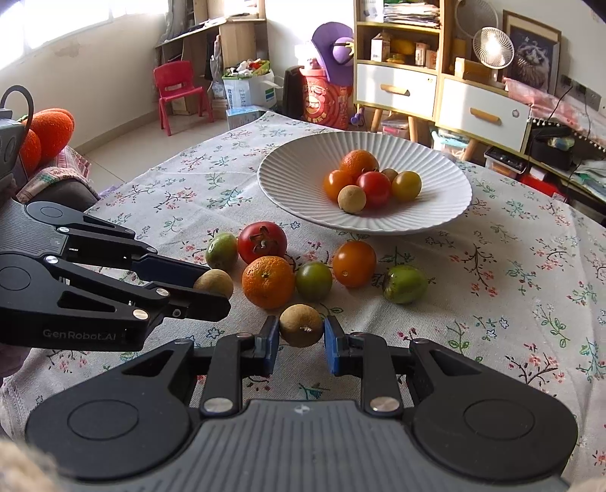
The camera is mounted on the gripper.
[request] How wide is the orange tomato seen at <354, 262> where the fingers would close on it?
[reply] ~2.5 centimeters
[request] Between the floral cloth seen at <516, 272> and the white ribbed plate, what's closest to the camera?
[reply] the floral cloth
